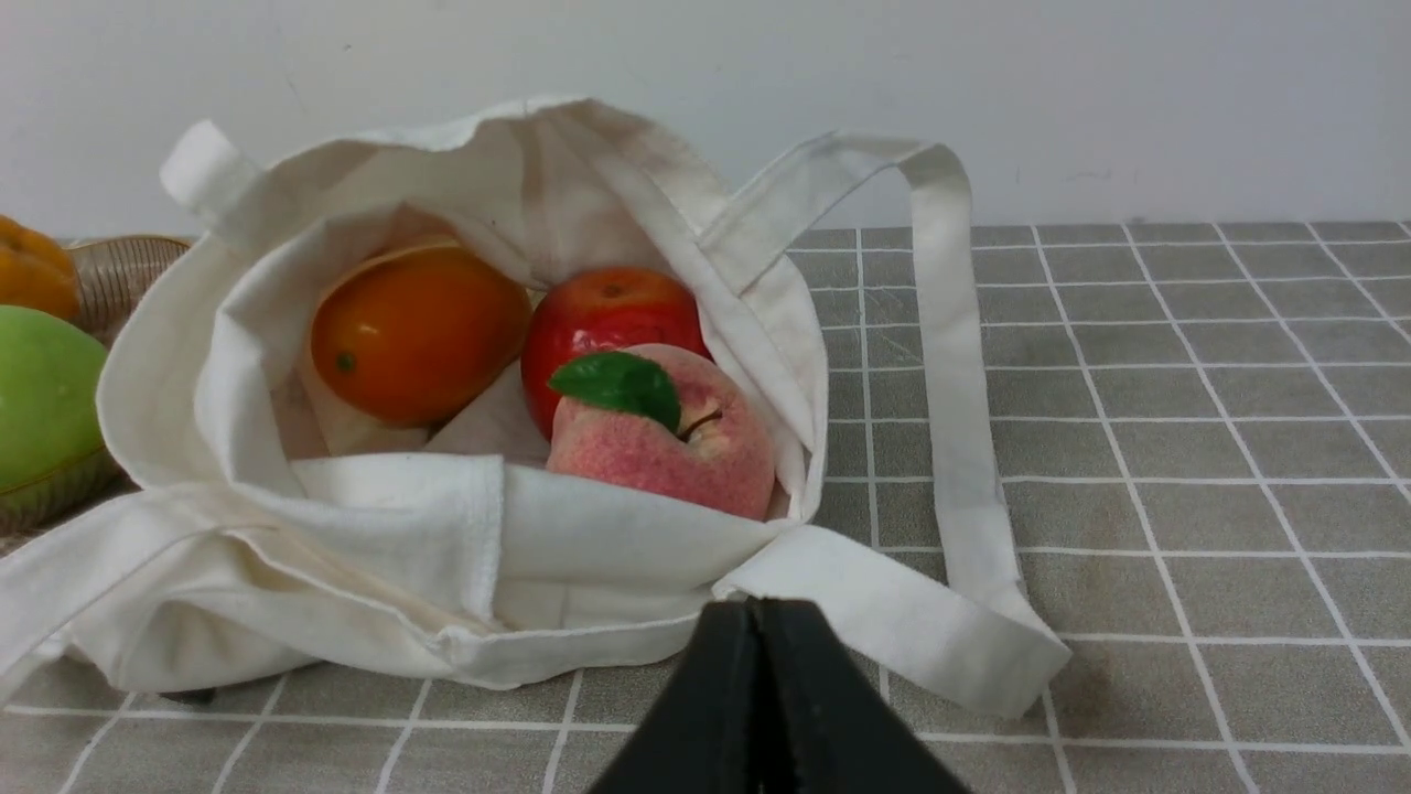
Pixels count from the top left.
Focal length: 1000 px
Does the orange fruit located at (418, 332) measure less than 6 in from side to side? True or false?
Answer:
True.
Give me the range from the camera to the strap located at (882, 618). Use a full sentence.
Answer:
The strap located at (882, 618) is at a depth of 9.4 in.
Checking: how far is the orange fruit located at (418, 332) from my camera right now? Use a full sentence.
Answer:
The orange fruit located at (418, 332) lies at roughly 12.9 in from the camera.
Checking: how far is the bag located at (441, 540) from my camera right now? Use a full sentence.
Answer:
The scene depth at the bag located at (441, 540) is 9.7 in.
